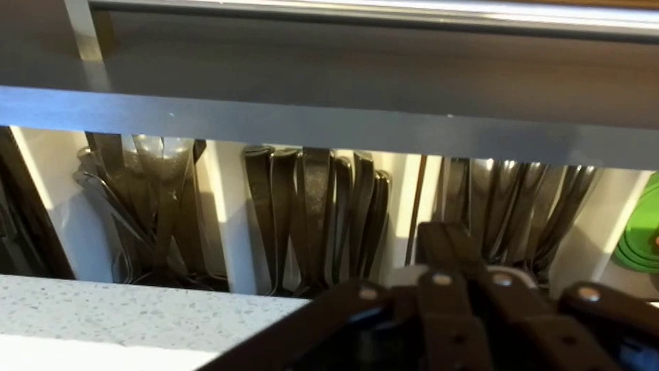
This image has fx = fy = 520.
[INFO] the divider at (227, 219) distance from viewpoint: 35.0 cm
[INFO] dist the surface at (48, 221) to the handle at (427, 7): 33.1 cm
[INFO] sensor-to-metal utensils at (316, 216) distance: 37.6 cm
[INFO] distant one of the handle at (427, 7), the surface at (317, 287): The surface at (317, 287)
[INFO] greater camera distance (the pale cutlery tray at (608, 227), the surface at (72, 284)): The pale cutlery tray at (608, 227)
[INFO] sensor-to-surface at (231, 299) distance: 26.9 cm
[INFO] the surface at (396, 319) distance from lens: 12.0 cm
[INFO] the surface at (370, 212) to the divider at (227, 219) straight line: 9.9 cm
